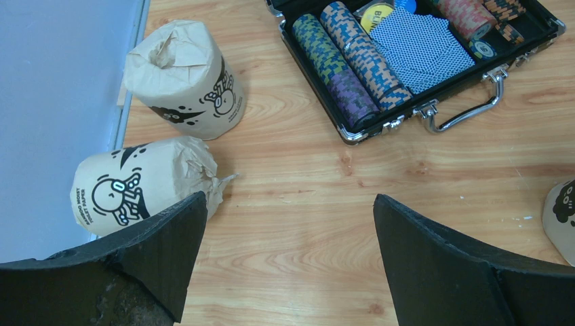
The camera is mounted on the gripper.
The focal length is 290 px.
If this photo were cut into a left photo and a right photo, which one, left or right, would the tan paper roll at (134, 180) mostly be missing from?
right
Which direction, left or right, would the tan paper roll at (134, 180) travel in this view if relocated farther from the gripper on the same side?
left
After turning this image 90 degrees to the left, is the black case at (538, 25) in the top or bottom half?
top
